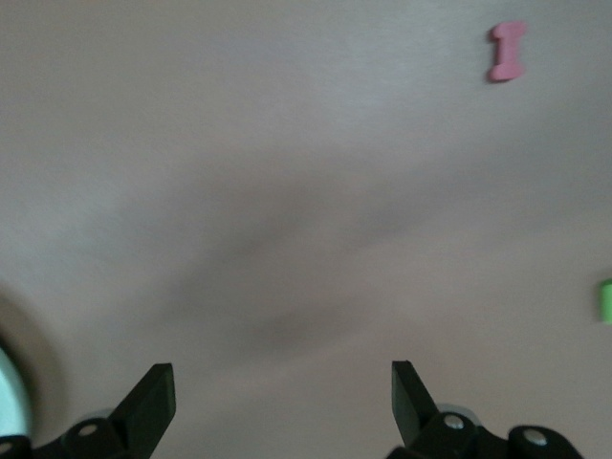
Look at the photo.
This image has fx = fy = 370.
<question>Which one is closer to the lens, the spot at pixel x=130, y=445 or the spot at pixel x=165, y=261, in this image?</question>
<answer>spot at pixel x=130, y=445</answer>
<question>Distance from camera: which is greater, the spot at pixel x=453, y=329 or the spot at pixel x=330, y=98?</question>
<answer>spot at pixel x=453, y=329</answer>
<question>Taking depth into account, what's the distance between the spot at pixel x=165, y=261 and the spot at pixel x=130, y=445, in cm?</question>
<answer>16.7</answer>
